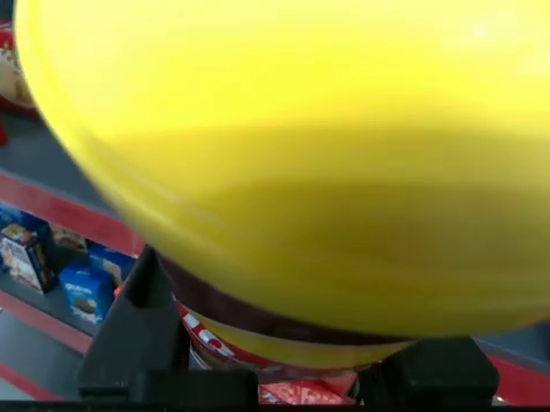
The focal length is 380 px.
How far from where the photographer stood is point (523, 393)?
0.343m

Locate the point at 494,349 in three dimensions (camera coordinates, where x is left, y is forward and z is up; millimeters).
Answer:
(-193, 348, -128)

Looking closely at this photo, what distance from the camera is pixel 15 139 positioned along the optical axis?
0.594 metres

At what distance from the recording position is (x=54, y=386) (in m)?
0.994

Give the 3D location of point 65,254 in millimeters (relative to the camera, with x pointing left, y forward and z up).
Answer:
(524, 887, -123)

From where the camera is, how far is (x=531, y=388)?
1.114 feet

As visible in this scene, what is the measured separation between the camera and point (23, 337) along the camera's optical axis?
109.4 cm

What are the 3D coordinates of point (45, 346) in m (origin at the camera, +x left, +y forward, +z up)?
(0.706, 1.076, -0.433)

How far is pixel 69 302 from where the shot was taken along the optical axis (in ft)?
2.561

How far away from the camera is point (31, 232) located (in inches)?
31.04

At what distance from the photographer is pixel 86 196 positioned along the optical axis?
1.615 ft

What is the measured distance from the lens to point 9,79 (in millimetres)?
616

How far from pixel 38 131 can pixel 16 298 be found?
45.6 cm
